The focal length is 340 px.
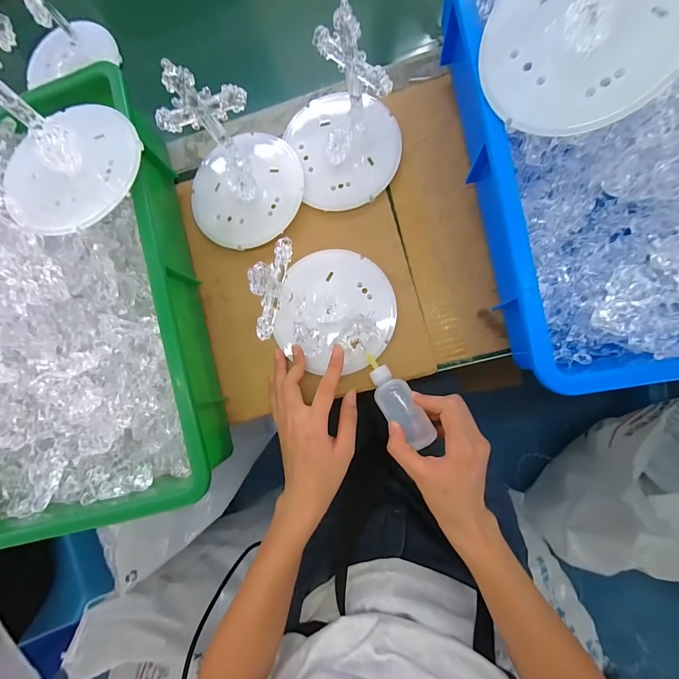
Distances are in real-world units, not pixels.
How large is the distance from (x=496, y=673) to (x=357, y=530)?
0.176 metres

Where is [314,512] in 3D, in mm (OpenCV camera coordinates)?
(-23, 159, 312)

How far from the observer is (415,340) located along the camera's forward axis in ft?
1.153

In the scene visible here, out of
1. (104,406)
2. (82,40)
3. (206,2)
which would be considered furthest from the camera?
(206,2)

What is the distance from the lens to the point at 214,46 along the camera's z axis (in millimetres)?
516

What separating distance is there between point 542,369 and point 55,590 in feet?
3.112

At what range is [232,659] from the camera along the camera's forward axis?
0.306 m

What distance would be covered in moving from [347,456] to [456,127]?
35.7 cm

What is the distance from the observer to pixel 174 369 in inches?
11.38

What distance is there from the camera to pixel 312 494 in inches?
12.17

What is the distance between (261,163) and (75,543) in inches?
32.58

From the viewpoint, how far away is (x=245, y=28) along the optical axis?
0.522 metres

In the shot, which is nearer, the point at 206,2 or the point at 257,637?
the point at 257,637

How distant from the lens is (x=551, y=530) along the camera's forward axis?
909 mm

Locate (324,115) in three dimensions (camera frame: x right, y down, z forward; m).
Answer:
(-0.017, -0.248, 0.379)

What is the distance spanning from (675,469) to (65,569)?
128.4cm

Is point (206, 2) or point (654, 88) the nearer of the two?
point (654, 88)

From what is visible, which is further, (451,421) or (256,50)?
(256,50)

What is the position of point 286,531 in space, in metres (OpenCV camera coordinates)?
(-0.049, 0.176, 0.310)

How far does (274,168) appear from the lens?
372 millimetres

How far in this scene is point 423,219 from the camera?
0.365 meters

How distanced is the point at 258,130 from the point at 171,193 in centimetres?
12.5

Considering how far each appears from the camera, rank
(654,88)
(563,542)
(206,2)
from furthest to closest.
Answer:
(563,542)
(206,2)
(654,88)
